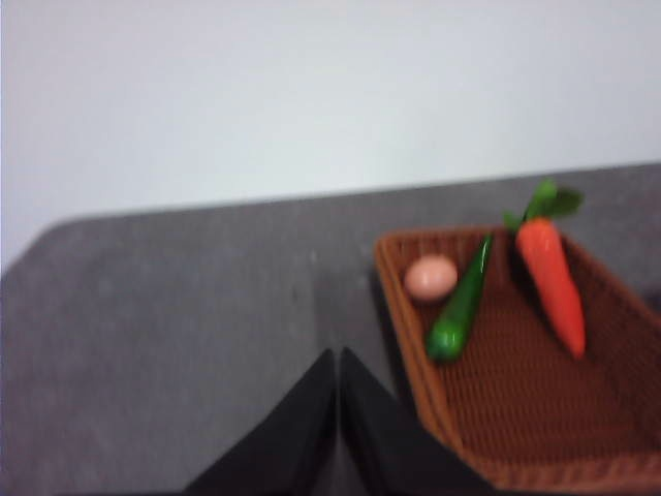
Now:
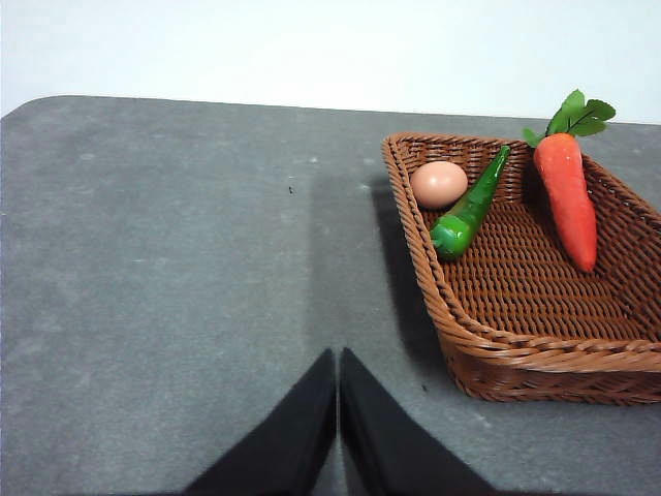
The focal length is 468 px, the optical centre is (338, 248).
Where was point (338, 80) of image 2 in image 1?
[328, 170]
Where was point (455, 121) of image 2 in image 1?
[443, 193]
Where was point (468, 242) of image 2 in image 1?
[461, 344]
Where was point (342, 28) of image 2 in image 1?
[326, 126]
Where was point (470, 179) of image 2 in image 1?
[459, 271]
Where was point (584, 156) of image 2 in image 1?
[563, 239]
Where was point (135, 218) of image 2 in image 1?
[155, 348]
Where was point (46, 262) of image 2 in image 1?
[79, 410]
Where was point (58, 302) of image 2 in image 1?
[93, 452]
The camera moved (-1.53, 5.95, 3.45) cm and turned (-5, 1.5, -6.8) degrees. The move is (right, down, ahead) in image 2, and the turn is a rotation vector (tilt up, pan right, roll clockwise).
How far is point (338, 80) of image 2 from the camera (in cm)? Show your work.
Same point in image 1: (328, 170)
Lens distortion: small
Without the rotation = (328, 170) rotated by (5, -1.5, 6.8) degrees = (327, 126)
Disparity in y = 126 - 80 = 46 px
Pixels from centre = 126 - 248 = -122 px
Depth = (focal length * move down - pixels from centre * move ahead) / disparity = (468 * 5.95 - (-122) * 3.45) / 46 = (2784.6 - (-420.9)) / 46 = 3205.5 / 46 = 69.7 cm
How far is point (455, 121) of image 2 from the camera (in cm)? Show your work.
Same point in image 1: (443, 193)
Lens distortion: small
Without the rotation = (443, 193) rotated by (5, -1.5, 6.8) degrees = (440, 164)
Disparity in y = 164 - 121 = 43 px
Pixels from centre = 164 - 248 = -84 px
Depth = (focal length * move down - pixels from centre * move ahead) / disparity = (468 * 5.95 - (-84) * 3.45) / 43 = (2784.6 - (-289.8)) / 43 = 3074.4 / 43 = 71.5 cm
